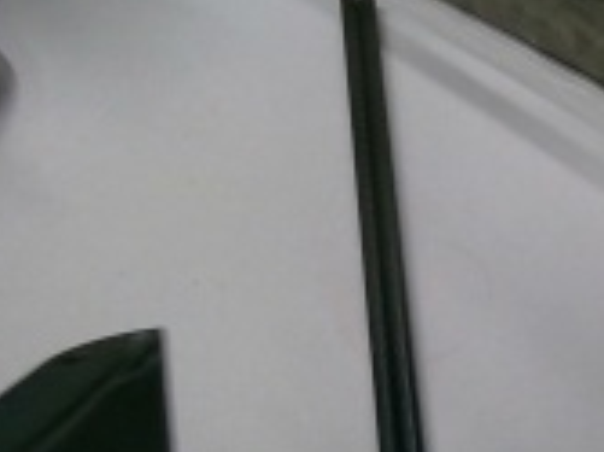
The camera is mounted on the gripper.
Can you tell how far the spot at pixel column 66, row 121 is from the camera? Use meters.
0.289
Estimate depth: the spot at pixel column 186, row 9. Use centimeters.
32.3
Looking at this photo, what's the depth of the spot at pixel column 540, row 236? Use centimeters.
19.7
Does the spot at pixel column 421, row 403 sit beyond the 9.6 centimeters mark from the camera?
yes
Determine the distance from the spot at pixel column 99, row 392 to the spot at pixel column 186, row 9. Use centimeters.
26.8
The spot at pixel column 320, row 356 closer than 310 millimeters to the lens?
yes
